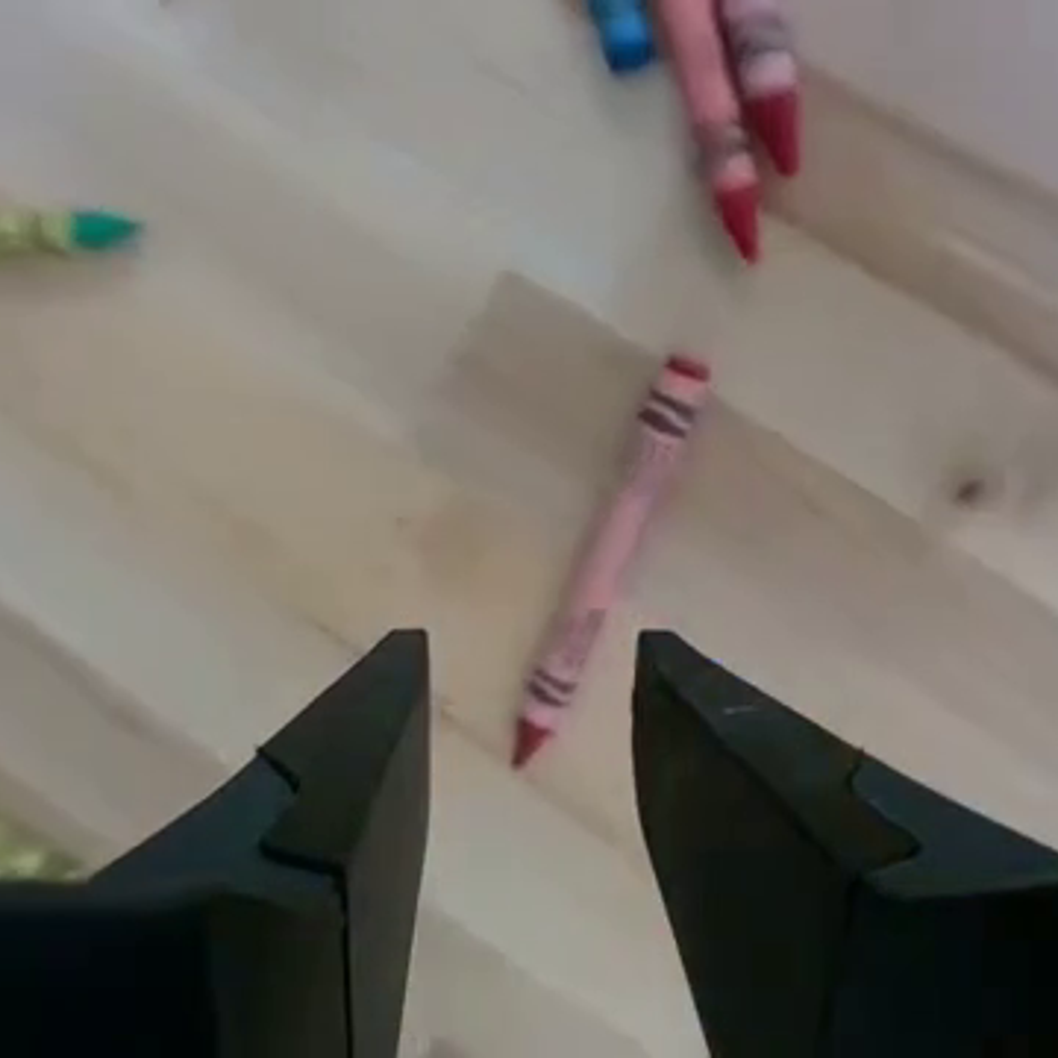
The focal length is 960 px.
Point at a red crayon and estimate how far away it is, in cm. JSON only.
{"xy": [677, 398], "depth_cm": 17.7}
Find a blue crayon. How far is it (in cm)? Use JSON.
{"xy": [624, 57], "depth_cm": 16.2}
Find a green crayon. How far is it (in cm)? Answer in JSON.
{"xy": [4, 236], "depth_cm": 20.5}
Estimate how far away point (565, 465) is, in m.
0.188
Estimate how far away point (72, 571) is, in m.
0.228
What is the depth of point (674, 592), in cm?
18.8
